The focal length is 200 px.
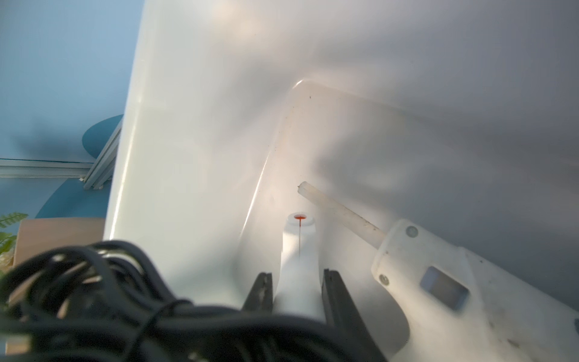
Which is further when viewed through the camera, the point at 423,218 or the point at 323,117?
the point at 323,117

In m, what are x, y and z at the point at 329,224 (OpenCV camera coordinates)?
(0.033, 0.041, 0.169)

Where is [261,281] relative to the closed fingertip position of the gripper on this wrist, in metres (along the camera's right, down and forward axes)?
(-0.013, -0.006, -0.006)

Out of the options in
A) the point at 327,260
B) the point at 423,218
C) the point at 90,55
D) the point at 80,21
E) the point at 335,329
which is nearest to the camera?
the point at 335,329

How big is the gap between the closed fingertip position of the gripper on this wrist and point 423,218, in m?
0.093

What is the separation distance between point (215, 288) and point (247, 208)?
0.093m

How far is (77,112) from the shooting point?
1.166 feet

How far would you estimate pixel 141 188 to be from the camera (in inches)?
6.18

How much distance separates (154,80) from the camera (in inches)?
5.22

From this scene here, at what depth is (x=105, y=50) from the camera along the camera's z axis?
0.247m

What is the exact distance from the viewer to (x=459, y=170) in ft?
0.387

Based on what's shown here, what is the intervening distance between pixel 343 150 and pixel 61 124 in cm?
52.7

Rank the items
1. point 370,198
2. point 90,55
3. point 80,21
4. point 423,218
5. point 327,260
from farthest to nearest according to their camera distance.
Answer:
point 90,55 → point 80,21 → point 327,260 → point 370,198 → point 423,218

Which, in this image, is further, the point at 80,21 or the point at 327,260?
the point at 80,21

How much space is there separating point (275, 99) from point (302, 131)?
3.8cm

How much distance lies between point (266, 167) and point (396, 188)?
0.128 m

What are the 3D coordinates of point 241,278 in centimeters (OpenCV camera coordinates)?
(-5.7, 11.8, 23.9)

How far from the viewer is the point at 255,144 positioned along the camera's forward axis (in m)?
0.204

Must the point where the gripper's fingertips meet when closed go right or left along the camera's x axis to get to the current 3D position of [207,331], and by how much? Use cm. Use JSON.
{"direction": "left", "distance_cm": 2.7}

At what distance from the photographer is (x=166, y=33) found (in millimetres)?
124

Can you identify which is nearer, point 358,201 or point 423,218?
point 423,218

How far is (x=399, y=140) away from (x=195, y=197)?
17.6cm

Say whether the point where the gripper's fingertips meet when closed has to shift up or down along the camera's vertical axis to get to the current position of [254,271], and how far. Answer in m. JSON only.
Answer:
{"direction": "down", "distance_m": 0.052}

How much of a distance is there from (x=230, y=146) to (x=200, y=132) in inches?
1.17

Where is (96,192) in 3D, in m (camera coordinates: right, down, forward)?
(-0.536, 0.055, 0.561)

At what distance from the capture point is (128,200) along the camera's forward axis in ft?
0.512

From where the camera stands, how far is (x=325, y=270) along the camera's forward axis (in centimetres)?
9.3
